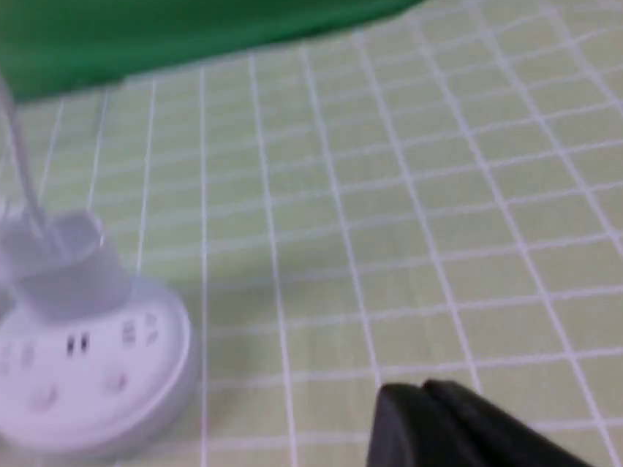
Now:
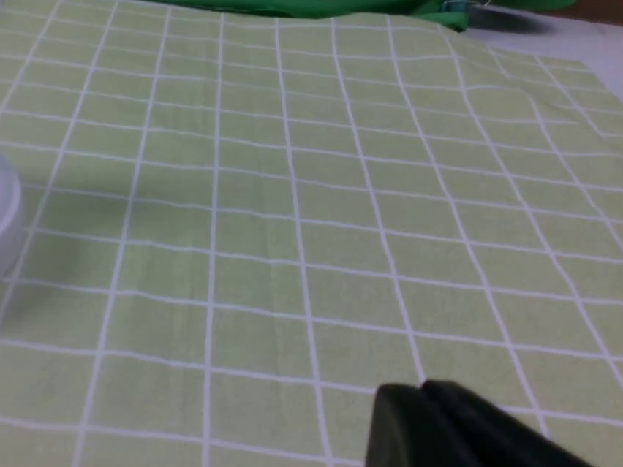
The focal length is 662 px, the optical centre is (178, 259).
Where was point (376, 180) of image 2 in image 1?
[501, 188]
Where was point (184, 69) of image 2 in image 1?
[286, 121]
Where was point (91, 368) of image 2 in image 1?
[291, 459]
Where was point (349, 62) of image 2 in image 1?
[443, 55]
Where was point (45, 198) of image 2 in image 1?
[206, 301]
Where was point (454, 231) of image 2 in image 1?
[596, 224]
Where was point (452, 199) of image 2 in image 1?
[585, 186]
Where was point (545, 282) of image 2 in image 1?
out of view
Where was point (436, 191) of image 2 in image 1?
[566, 182]
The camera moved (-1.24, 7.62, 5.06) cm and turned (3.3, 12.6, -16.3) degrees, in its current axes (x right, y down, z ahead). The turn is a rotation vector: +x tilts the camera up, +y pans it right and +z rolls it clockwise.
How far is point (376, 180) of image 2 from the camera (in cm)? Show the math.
Same point in image 1: (501, 188)
Lens distortion: small
Without the rotation = (501, 188) rotated by (-3.3, -12.6, 16.3) degrees = (338, 296)
Disparity in y = 296 - 180 = 116 px
Pixels from centre = 296 - 259 = 37 px
Depth = (focal length * move down - pixels from centre * move ahead) / disparity = (662 * 7.62 - 37 * 5.06) / 116 = (5044.44 - 187.22) / 116 = 4857.22 / 116 = 41.9 cm
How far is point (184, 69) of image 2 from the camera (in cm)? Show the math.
Same point in image 1: (286, 121)
Lens distortion: small
Without the rotation = (286, 121) rotated by (-3.3, -12.6, 16.3) degrees = (169, 176)
Disparity in y = 176 - 69 = 107 px
Pixels from centre = 176 - 259 = -83 px
Depth = (focal length * move down - pixels from centre * move ahead) / disparity = (662 * 7.62 - (-83) * 5.06) / 107 = (5044.44 - (-419.98)) / 107 = 5464.42 / 107 = 51.1 cm
